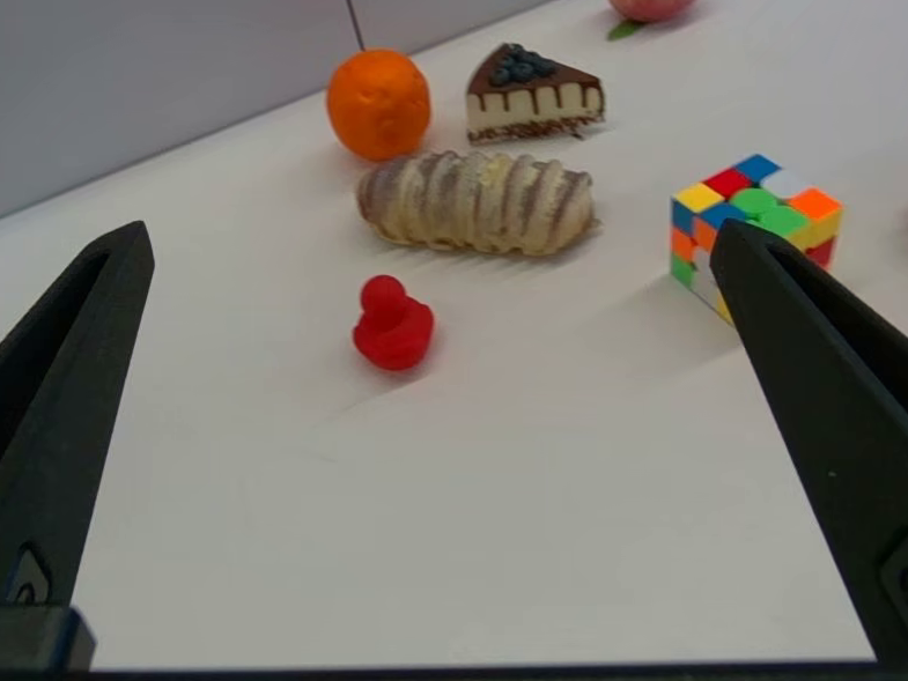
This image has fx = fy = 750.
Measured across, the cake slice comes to 0.06 m.
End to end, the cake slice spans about 0.09 m.
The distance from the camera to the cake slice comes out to 0.51 m.
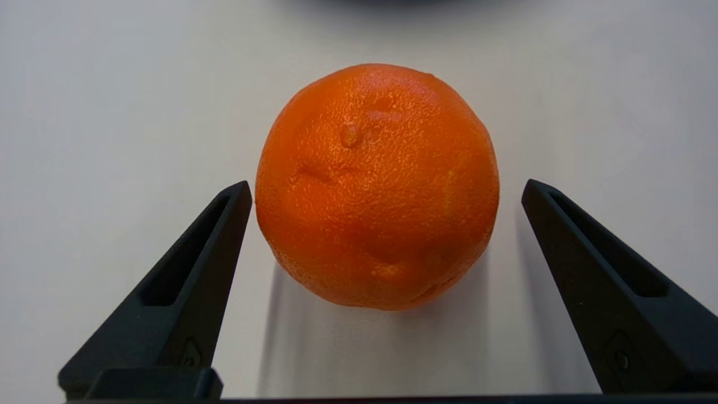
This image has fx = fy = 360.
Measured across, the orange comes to 0.06 m.
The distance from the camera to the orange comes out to 0.08 m.
